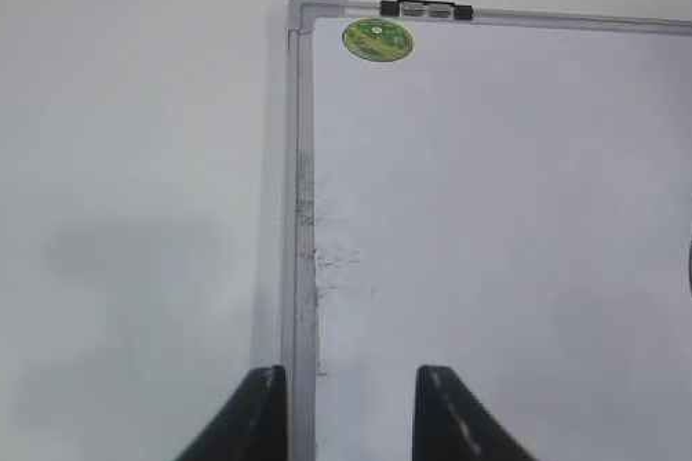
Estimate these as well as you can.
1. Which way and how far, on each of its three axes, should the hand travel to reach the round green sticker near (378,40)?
Move the gripper 0.024 m right, 0.032 m up and 0.409 m forward.
